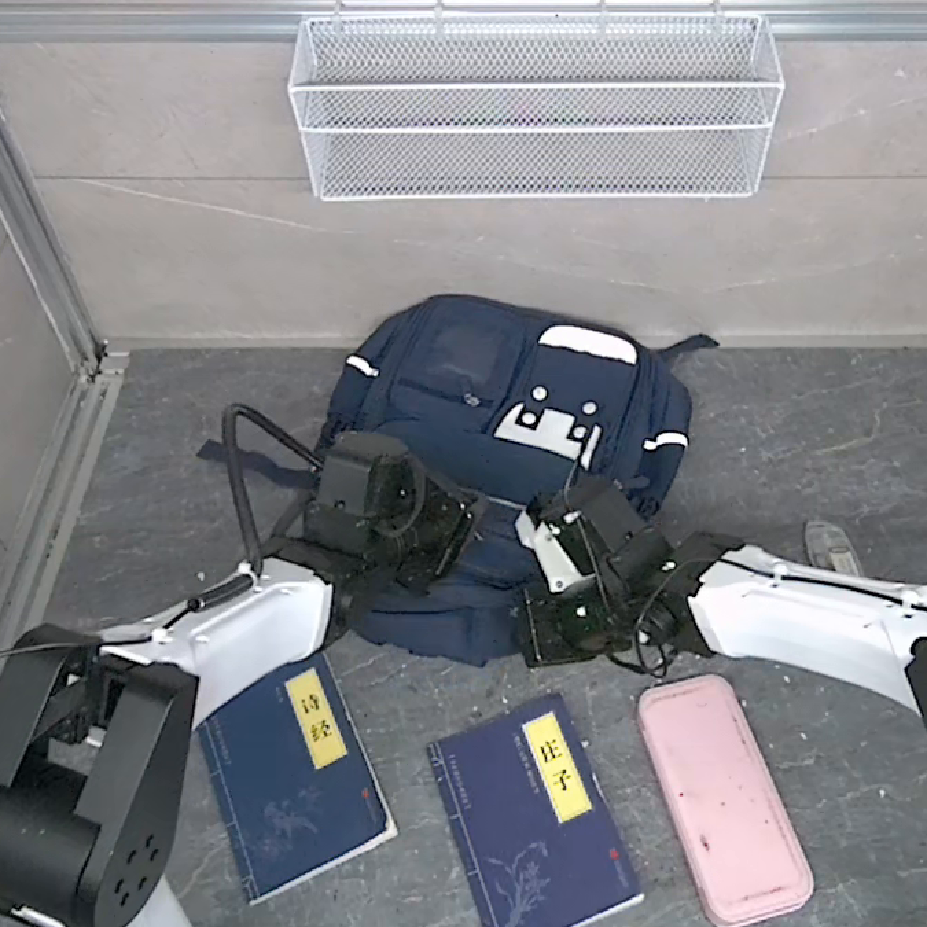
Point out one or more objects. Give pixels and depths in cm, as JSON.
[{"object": "white wire mesh basket", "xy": [585, 118], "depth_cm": 90.1}]
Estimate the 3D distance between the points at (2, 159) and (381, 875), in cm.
79.8
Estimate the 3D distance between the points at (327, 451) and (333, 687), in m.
0.302
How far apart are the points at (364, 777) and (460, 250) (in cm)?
59.6
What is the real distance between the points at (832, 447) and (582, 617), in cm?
47.2
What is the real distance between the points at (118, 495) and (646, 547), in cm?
63.6
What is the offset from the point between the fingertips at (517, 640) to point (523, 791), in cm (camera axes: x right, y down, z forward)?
0.6, 12.0, -5.6
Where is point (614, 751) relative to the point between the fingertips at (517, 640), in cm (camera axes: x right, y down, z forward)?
8.8, 9.7, -2.0
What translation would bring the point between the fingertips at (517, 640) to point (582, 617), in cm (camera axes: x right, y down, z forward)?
5.3, -4.4, -12.4
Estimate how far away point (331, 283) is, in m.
1.198
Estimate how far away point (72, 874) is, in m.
0.458
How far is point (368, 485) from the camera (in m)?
0.737
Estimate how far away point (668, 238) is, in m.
1.161
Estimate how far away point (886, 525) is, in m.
1.074
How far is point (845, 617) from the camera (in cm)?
58.0
